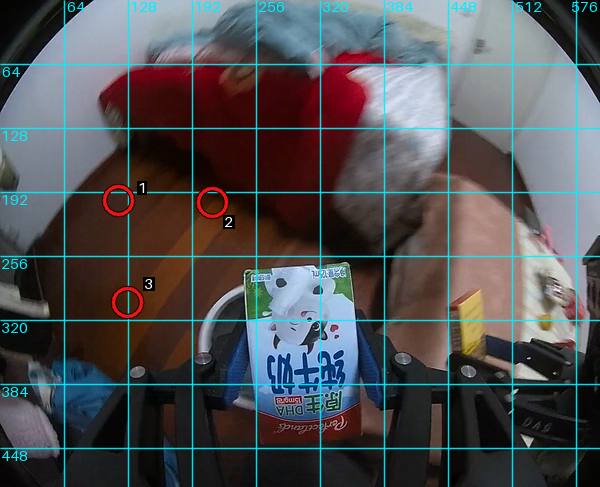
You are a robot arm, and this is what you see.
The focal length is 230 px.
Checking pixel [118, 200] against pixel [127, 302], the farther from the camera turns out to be pixel [118, 200].
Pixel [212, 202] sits thirty-five inches from the camera.
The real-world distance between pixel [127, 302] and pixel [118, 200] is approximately twenty-three inches.
